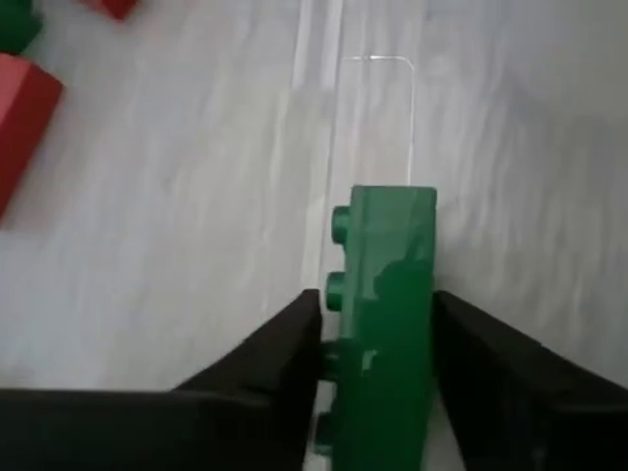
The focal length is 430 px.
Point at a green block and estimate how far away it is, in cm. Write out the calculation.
Position in the image: (370, 438)
Edges: (341, 326), (430, 332)
Size in the image = √((430 - 341)² + (332 - 326)²) = 89 px
Actual size ≈ 1.8 cm
Depth = focal length · actual size / size in the image = 430 · 1.8 / 89 = 8.7 cm
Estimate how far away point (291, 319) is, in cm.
8.7
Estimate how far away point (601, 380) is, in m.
0.063
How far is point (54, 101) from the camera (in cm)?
15.8
